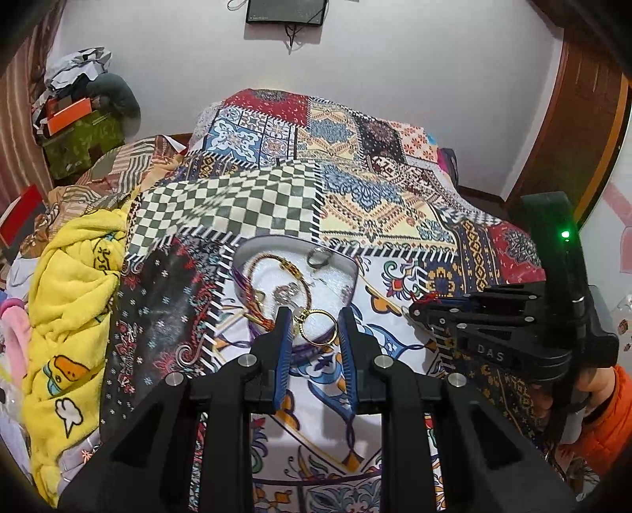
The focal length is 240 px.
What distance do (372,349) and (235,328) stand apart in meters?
0.12

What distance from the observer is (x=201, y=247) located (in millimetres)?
210

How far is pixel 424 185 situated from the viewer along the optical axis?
57.5 cm

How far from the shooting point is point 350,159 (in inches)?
22.32

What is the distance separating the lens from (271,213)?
9.95 inches

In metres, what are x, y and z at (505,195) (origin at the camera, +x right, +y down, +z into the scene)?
(1.776, -0.559, 1.735)

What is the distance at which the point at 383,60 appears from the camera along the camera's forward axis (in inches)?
40.20

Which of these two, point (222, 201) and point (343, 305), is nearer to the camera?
point (343, 305)

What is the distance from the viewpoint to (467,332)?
0.13 metres

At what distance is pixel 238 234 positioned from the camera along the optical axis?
0.23 meters

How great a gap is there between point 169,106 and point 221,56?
44.8cm

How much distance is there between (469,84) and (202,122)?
163.2 cm

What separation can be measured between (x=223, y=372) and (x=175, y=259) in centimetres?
16.2

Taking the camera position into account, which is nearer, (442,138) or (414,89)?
(414,89)

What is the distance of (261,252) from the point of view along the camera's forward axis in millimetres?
191

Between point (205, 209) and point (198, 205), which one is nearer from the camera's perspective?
point (205, 209)

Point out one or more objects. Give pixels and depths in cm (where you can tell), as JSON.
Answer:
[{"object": "silver ring", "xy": [318, 256]}, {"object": "red-and-gold cord bracelet", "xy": [272, 284]}, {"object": "gold ring", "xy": [319, 327]}, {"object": "patchwork bedspread", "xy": [379, 213], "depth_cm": 27.7}]

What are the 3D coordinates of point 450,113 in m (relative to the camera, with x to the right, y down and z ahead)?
(0.900, -0.956, 1.255)
